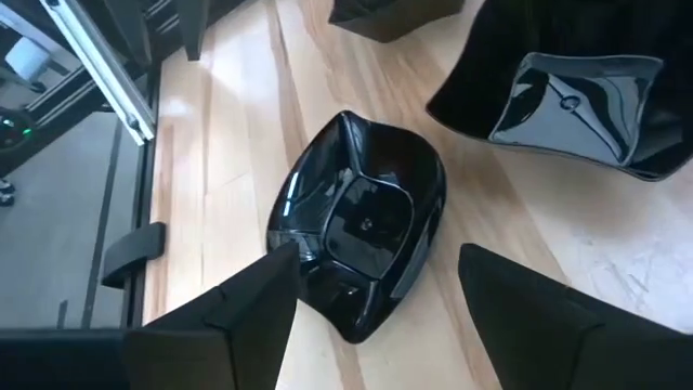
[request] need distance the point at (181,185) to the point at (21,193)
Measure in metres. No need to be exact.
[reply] 2.83 m
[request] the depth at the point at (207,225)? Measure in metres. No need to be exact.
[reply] 0.24 m
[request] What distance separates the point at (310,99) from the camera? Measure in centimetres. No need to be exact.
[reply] 24 cm
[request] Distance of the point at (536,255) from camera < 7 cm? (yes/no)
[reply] No
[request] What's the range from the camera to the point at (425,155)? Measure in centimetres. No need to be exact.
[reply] 16 cm
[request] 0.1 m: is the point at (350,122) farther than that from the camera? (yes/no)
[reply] Yes
